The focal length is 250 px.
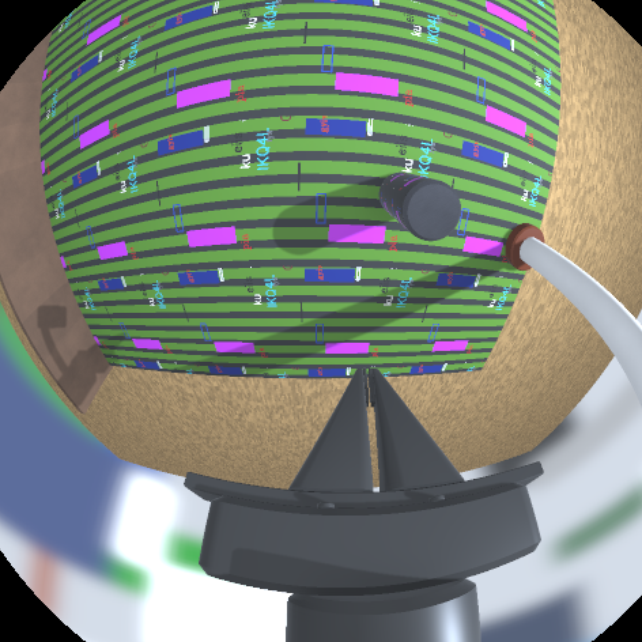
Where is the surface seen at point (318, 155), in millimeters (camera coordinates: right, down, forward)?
(-6, -219, 288)

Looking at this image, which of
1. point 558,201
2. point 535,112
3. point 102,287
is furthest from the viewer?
point 558,201

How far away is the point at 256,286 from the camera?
0.406 m

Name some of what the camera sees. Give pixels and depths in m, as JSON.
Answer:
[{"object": "can", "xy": [420, 204], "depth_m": 0.215}]

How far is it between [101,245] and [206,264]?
0.790ft

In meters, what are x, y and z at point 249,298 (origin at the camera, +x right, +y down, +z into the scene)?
(-0.121, -0.038, 0.419)

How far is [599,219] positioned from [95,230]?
2.774 m

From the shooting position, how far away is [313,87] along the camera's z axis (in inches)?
9.05

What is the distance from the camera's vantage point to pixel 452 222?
0.732 feet

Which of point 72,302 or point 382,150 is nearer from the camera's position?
point 382,150

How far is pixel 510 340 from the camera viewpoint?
1720mm

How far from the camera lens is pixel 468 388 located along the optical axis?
2.064 meters

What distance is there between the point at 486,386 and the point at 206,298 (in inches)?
100.73

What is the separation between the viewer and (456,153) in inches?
10.70

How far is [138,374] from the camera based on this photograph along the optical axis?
1.946 metres

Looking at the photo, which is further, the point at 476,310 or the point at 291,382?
the point at 291,382

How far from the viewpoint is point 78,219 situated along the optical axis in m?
0.305

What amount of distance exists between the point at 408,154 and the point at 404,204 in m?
0.137
